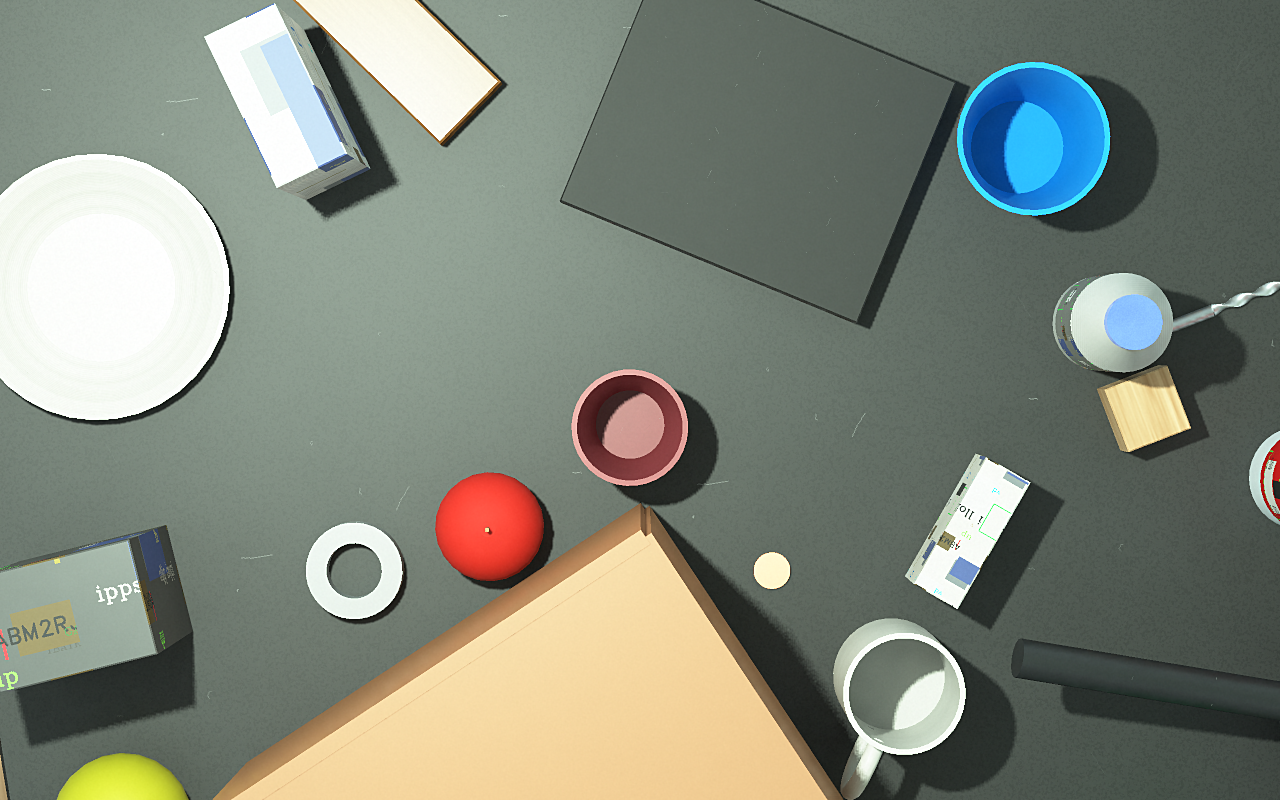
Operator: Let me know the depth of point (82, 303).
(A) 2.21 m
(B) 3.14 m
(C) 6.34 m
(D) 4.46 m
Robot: (A) 2.21 m
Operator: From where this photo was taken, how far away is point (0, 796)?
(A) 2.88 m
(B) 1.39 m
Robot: (A) 2.88 m
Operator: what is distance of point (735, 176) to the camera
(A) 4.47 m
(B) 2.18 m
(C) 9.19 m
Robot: (B) 2.18 m
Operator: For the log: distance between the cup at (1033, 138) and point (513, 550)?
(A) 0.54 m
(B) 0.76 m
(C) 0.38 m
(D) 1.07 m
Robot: (C) 0.38 m
